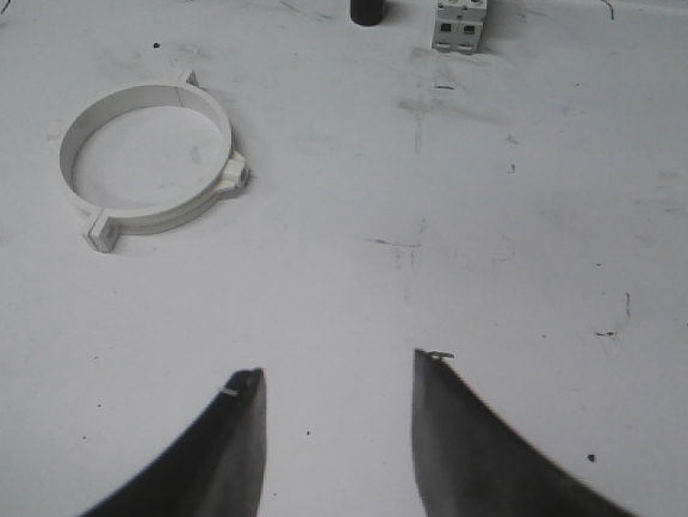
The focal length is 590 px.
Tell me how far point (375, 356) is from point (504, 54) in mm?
272

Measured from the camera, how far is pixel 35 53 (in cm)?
47.1

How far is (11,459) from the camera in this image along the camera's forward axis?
31.7 centimetres

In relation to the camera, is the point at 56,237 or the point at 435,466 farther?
the point at 56,237

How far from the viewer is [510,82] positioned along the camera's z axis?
451 millimetres

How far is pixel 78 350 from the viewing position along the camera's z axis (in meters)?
0.347

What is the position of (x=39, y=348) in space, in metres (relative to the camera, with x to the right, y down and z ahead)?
(-0.180, 0.053, 0.348)

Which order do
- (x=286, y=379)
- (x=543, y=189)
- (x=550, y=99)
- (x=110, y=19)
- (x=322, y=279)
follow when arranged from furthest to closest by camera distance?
(x=110, y=19) → (x=550, y=99) → (x=543, y=189) → (x=322, y=279) → (x=286, y=379)

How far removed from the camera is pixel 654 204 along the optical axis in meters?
0.396

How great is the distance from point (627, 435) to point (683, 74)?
0.289 m

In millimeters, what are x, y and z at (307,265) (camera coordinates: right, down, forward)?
(-24, 5, 375)

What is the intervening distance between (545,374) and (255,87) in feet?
0.957

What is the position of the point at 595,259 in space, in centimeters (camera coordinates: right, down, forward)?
(15.8, 0.1, 37.5)

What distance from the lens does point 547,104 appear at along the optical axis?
0.440m

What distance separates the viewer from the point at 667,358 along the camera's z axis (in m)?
0.343

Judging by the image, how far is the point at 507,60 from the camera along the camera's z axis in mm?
463

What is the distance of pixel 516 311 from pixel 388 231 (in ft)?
0.310

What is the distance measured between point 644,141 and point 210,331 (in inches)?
12.86

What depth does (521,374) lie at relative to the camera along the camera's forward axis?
33.8 cm

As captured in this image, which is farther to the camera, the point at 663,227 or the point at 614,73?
the point at 614,73

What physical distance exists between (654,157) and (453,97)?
0.145 meters

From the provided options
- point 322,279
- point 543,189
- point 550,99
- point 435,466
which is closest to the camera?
point 435,466

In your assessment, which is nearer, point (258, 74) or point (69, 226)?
point (69, 226)
